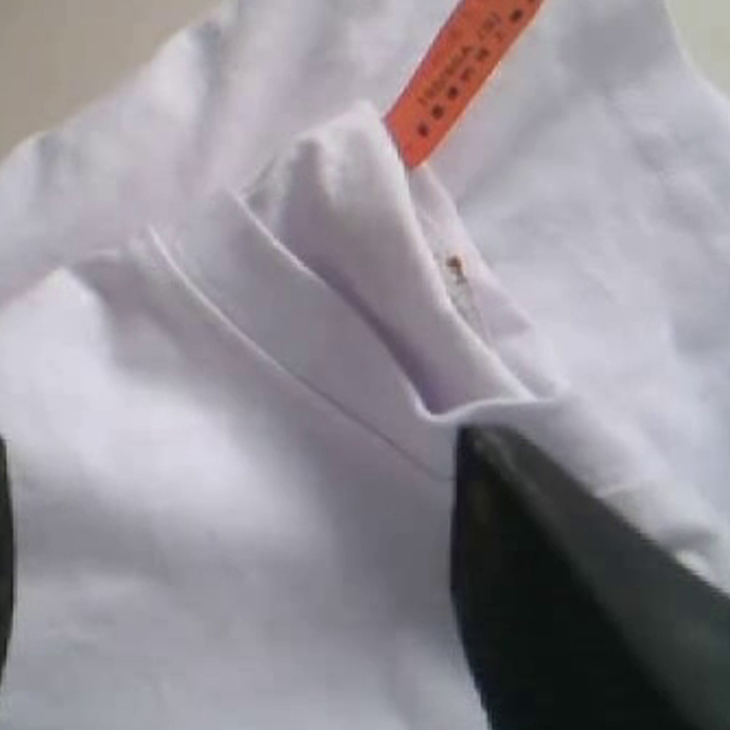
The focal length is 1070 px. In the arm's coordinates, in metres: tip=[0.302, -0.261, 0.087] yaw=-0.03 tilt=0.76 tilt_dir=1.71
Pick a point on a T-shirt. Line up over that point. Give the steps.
T-shirt: pixel (178, 488)
Where the gripper would land: (296, 569)
Error right in the picture: about -0.021 m
Error up in the picture: about 0.014 m
Picture right, in the arm's axes = (cos(yaw), sin(yaw)) = (cos(-0.03), sin(-0.03)) = (1.000, -0.030)
Picture up, in the arm's axes = (-sin(yaw), cos(yaw)) = (0.030, 1.000)
Move = error right * picture right + error up * picture up = -0.021 * (1.000, -0.030) + 0.014 * (0.030, 1.000) = (-0.021, 0.015) m
New position = tip + move = (0.302, -0.261) + (-0.021, 0.015) = (0.281, -0.246) m
Distance to move = sqrt((-0.021)^2 + 0.015^2) = 0.026 m
Lined up to begin with (within 0.02 m)? 0.026 >= 0.02, so no
